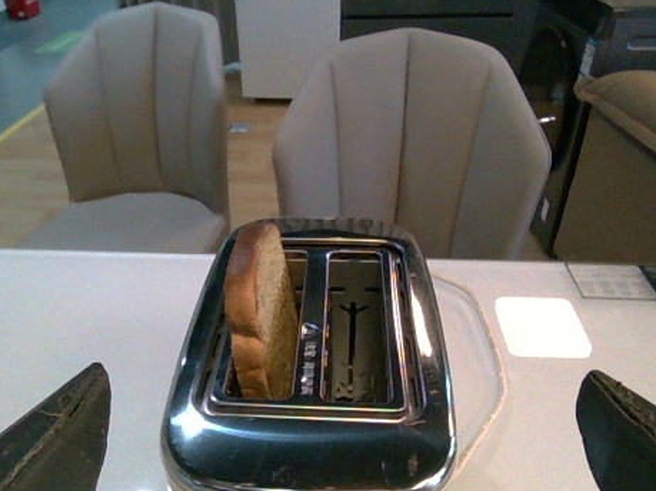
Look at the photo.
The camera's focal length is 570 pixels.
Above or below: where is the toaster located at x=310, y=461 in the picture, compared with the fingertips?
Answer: below
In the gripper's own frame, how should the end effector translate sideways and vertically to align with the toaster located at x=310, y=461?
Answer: left: 1 millimetre / down: 146 millimetres
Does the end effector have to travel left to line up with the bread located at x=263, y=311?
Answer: yes
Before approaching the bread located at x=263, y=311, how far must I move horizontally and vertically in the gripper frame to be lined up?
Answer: left: 28 millimetres, down: 123 millimetres
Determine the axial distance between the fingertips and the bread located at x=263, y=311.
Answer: 198 millimetres
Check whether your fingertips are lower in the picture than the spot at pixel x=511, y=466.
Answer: no
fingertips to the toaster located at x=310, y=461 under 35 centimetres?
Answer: yes
